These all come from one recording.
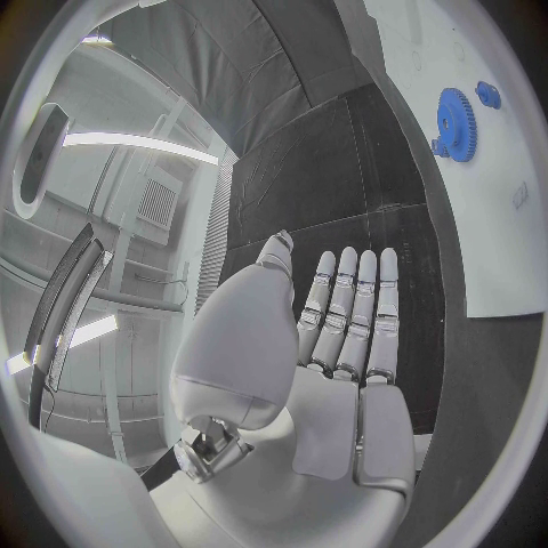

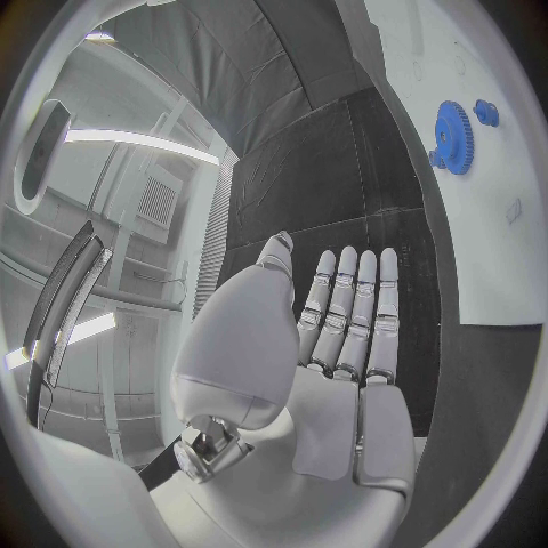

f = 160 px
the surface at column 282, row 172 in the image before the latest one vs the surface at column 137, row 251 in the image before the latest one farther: surface at column 137, row 251 in the image before the latest one
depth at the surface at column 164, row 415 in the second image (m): 1.34
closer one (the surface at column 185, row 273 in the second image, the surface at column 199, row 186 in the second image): surface at column 185, row 273 in the second image
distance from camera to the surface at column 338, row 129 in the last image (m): 0.73
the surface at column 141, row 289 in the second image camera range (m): 1.69
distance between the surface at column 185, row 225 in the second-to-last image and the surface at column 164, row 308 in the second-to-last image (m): 1.08
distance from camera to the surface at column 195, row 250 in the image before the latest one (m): 1.59
